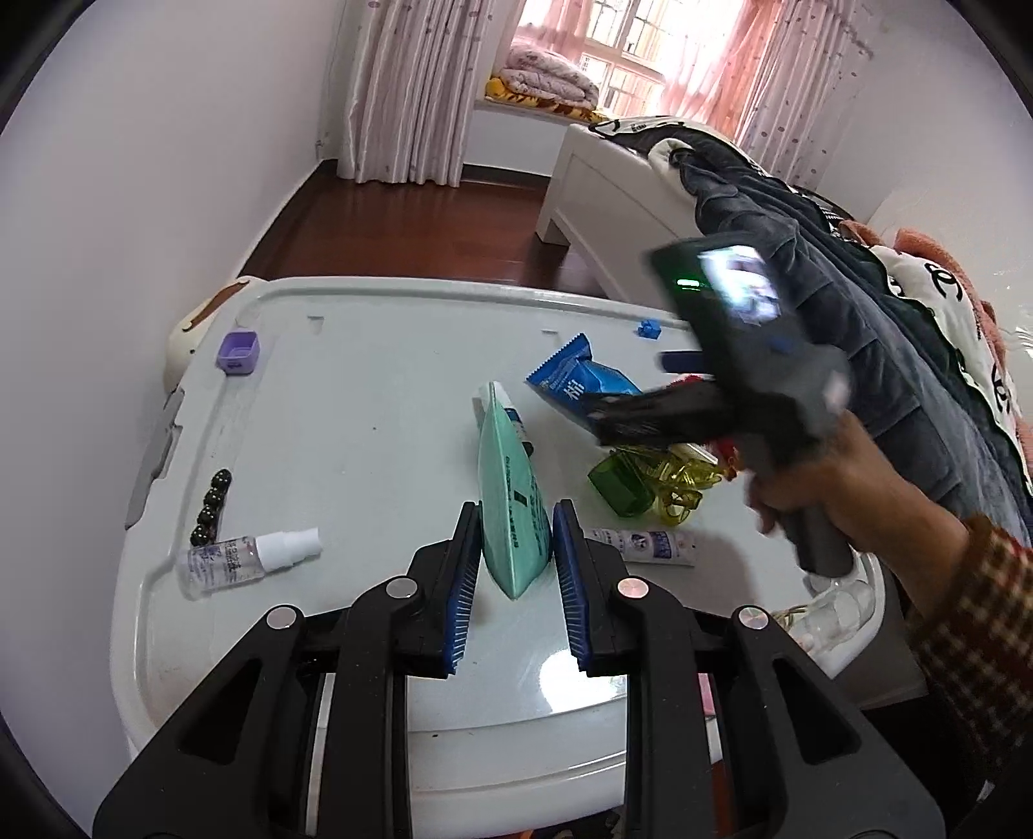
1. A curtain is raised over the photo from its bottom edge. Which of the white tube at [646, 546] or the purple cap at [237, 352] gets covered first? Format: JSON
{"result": "the white tube"}
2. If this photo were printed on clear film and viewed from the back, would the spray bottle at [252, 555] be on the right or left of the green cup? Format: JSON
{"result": "right"}
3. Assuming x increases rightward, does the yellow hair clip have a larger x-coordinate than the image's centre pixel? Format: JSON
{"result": "yes"}
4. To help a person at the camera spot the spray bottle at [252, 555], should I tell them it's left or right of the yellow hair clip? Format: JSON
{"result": "left"}
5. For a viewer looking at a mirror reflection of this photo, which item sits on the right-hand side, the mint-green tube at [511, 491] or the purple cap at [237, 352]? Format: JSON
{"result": "the purple cap"}
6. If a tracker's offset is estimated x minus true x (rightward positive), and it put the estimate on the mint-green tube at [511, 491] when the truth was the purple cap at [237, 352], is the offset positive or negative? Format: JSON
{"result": "positive"}
